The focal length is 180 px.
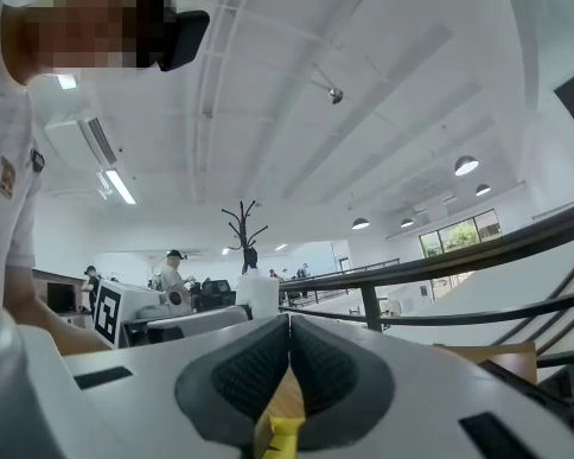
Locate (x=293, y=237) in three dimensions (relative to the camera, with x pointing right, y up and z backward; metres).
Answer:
(0.222, -0.285, -6.065)

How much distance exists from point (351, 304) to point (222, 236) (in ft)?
17.471

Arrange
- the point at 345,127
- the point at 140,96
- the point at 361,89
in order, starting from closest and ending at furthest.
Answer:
1. the point at 140,96
2. the point at 361,89
3. the point at 345,127

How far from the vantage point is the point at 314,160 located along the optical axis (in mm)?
4722

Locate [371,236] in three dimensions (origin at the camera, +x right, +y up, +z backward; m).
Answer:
(3.411, -0.297, -6.800)

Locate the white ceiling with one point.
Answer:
[382,64]

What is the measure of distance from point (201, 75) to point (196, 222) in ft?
13.244

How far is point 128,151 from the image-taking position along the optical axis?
280.1 centimetres

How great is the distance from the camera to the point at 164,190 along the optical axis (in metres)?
4.347

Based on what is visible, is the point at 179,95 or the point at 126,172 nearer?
the point at 179,95

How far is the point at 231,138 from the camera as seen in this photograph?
11.327 feet

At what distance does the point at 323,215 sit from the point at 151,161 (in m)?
5.543

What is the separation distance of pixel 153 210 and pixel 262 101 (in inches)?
174.20

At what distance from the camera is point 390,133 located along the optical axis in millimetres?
3853

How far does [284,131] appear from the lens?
335.4 centimetres

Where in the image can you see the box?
(275, 454)

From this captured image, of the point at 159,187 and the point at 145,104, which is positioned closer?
the point at 145,104

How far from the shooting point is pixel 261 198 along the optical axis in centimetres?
597.0

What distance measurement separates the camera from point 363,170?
517.8 centimetres
